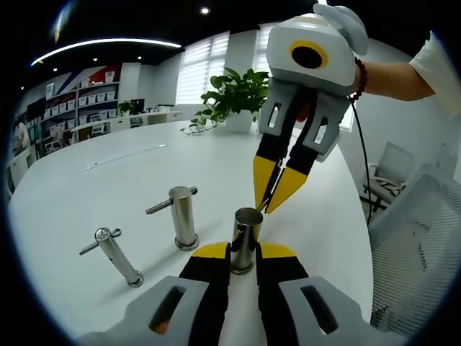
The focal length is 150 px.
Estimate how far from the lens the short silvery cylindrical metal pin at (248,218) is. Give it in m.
0.100
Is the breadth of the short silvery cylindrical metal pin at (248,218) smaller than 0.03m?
yes
